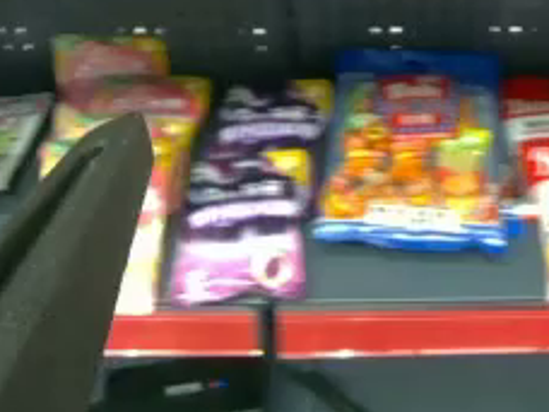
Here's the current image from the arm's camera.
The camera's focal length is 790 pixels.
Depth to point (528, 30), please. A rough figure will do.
~77 cm.

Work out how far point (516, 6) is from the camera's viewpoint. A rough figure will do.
~75 cm.

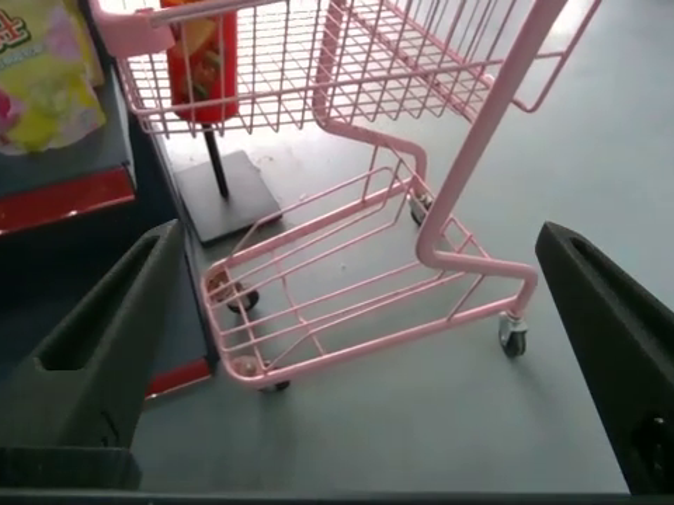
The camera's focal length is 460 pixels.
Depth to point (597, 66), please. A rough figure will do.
~177 cm.

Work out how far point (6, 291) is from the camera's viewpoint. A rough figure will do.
~90 cm.

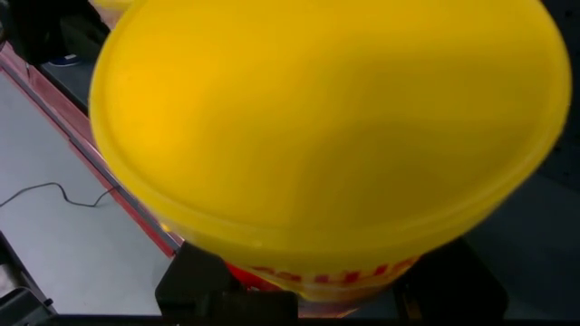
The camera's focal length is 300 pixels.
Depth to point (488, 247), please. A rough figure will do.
~29 cm.

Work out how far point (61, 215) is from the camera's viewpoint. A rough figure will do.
~132 cm.

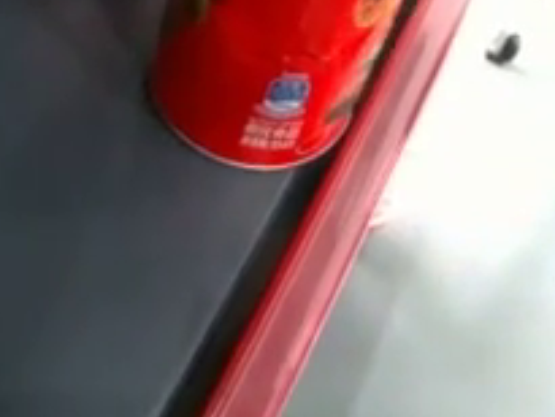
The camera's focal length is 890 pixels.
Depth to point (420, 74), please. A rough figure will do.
~32 cm.

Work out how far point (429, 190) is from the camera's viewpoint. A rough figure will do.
~150 cm.

